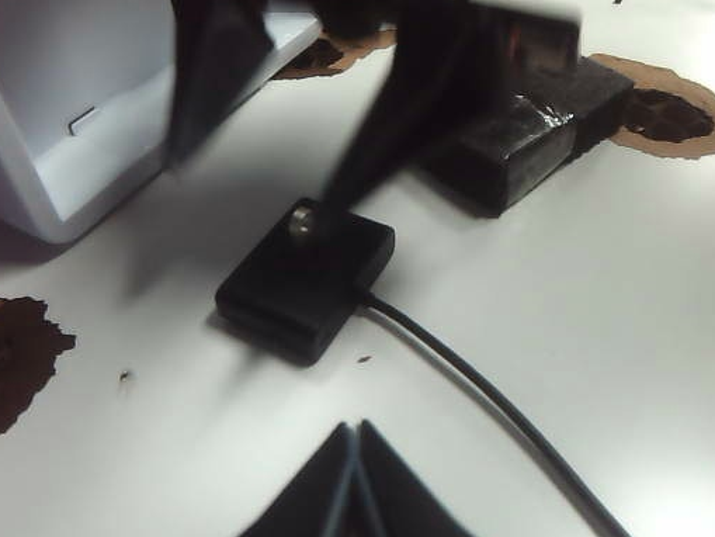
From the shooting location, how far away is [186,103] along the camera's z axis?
0.761 ft

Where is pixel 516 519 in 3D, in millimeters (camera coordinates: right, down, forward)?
(55, 87, 219)

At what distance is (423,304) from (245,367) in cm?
8.2

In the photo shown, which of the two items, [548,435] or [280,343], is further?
[280,343]

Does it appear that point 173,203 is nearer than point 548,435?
No

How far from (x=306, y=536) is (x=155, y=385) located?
0.21m

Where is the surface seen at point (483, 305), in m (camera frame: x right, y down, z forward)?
(0.056, 0.016, 0.280)

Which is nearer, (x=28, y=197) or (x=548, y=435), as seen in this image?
(x=548, y=435)

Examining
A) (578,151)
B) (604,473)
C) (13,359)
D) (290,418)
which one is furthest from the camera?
(578,151)

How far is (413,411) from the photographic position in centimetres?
24.9

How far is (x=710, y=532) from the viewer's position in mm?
212

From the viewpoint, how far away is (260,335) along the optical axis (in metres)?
0.27

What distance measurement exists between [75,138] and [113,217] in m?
0.06

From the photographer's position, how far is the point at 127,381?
0.27 metres

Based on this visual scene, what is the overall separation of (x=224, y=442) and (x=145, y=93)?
0.751ft

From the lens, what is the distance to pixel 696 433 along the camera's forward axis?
0.23 meters

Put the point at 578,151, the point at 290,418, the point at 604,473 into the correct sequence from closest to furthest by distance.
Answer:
the point at 604,473, the point at 290,418, the point at 578,151

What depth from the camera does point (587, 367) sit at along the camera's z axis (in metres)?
0.26

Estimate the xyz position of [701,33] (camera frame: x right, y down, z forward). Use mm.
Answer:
(220, -151, 415)

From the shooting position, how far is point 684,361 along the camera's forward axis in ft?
0.84

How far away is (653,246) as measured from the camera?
29.6 centimetres

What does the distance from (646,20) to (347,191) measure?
12.56 inches
